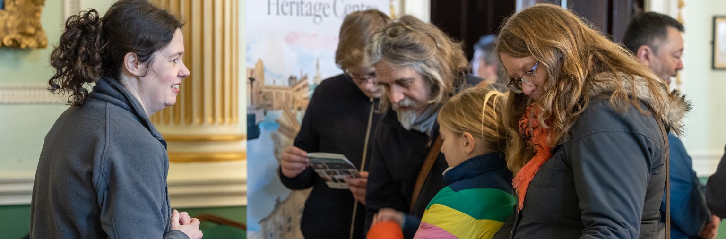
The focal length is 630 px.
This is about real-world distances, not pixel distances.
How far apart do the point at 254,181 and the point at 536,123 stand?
1.72 m

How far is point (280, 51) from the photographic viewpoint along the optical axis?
2.95 metres

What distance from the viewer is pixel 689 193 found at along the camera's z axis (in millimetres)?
2213

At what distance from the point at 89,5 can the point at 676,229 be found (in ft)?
9.25

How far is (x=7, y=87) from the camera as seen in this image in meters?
3.06

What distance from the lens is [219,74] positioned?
334cm

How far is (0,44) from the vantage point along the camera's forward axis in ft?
9.79

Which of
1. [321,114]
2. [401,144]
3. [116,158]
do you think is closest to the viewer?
[116,158]

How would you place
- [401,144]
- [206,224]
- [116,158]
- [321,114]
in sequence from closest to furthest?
[116,158], [401,144], [321,114], [206,224]

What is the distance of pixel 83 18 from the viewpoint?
1497 millimetres

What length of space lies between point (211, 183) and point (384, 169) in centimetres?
131

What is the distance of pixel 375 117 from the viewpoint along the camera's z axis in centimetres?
269

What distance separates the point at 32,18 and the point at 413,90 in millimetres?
1958

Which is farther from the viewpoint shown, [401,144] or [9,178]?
[9,178]

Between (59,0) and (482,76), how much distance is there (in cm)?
354

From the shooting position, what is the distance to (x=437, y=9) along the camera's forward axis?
3.49 metres

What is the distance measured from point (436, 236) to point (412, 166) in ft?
1.53

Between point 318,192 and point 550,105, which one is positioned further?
point 318,192

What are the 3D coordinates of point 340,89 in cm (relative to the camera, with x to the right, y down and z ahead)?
(-10, -13, 282)

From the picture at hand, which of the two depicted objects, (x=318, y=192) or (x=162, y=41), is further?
(x=318, y=192)

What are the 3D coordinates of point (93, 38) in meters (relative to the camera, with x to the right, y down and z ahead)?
(-0.63, -0.19, 1.47)

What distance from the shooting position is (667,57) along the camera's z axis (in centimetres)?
279

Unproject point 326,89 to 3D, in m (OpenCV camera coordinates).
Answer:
(-0.17, -0.14, 2.85)
